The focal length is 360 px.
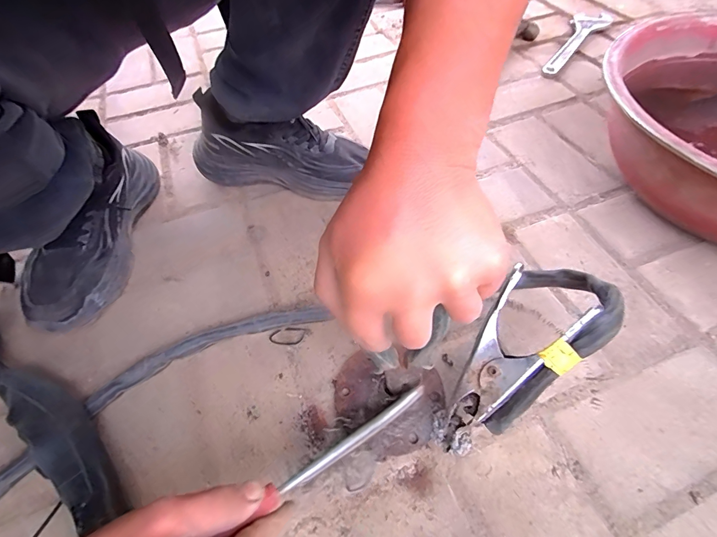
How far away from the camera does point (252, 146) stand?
47.0 cm

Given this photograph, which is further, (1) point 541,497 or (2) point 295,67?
(2) point 295,67

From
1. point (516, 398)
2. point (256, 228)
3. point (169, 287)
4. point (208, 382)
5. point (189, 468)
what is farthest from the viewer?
point (256, 228)

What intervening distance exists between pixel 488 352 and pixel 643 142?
1.020 ft

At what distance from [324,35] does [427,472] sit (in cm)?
42.1

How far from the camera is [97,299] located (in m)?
0.409

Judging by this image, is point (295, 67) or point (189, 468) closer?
point (189, 468)

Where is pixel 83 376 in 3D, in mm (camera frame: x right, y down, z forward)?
(-287, 113, 379)

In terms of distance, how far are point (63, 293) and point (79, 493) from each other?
0.200 m

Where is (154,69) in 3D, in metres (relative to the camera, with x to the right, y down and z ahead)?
(-0.429, -0.419, 0.762)

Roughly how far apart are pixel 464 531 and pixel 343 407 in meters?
0.137

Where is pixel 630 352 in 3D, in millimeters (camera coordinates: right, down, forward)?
(276, 85, 370)

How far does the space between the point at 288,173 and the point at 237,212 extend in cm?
8.9

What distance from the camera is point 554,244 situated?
1.474 feet

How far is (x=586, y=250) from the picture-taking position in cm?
44.0

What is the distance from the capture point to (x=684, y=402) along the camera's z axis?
33.7 cm

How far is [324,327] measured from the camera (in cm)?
39.7

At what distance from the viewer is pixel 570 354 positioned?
0.273 metres

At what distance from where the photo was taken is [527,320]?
0.394m

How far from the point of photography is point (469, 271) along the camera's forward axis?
0.174m

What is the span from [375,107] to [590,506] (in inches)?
24.18

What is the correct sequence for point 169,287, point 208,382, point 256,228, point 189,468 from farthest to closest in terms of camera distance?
point 256,228
point 169,287
point 208,382
point 189,468

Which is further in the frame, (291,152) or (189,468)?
(291,152)
